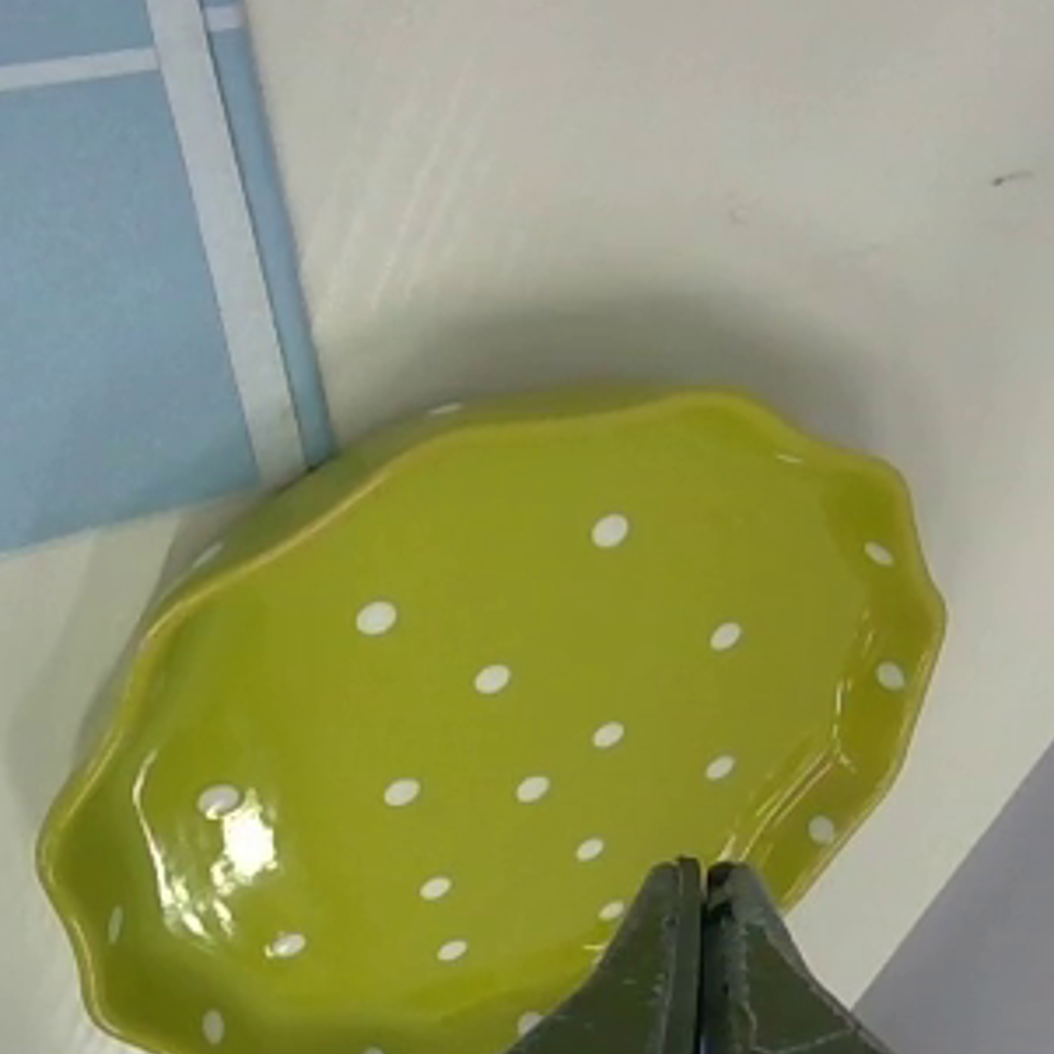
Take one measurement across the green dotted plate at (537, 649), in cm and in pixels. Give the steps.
True span: about 18.0 cm
Edges: (78, 952), (905, 487)
Apparent span = sqrt((905 - 78)^2 + (952 - 487)^2) = 949 px
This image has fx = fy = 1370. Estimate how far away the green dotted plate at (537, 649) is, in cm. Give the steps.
Distance from the camera = focal length * true span / apparent span = 1370 * 18.0 / 949 = 26.0 cm
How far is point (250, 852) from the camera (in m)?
0.274
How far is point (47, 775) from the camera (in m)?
0.249
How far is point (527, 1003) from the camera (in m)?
0.351
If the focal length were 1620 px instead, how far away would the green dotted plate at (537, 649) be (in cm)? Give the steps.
Distance from the camera = focal length * true span / apparent span = 1620 * 18.0 / 949 = 30.7 cm
